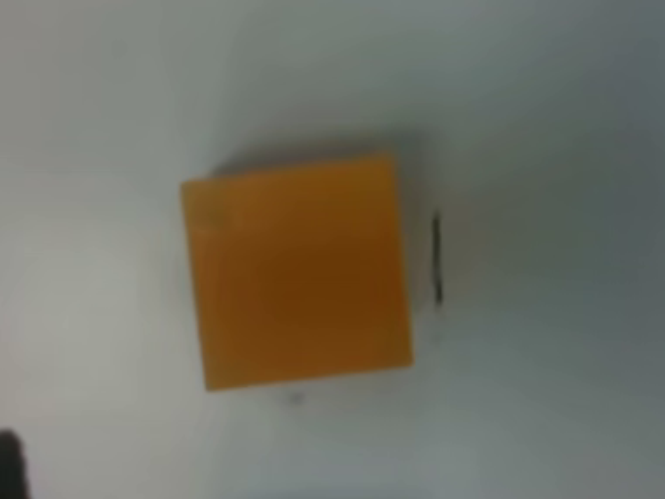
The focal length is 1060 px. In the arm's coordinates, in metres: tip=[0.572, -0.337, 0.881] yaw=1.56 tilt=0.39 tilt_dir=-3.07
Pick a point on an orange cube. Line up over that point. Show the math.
Orange cube: pixel (302, 271)
Where the gripper would land: (376, 362)
Error right in the picture ≈ -0.014 m
Error up in the picture ≈ 0.017 m
Picture right, in the arm's axes = (cos(yaw), sin(yaw)) = (cos(1.56), sin(1.56)) = (0.011, 1.000)
Picture up, in the arm's axes = (-sin(yaw), cos(yaw)) = (-1.000, 0.011)
Move = error right × picture right + error up × picture up = -0.014 × (0.011, 1.000) + 0.017 × (-1.000, 0.011) = (-0.017, -0.014) m
New position = tip + move = (0.572, -0.337) + (-0.017, -0.014) = (0.555, -0.351) m
Distance to move = √((-0.017)² + (-0.014)²) = 0.022 m
Already lined up (within 0.02 m)? 0.022 ≥ 0.02, so no
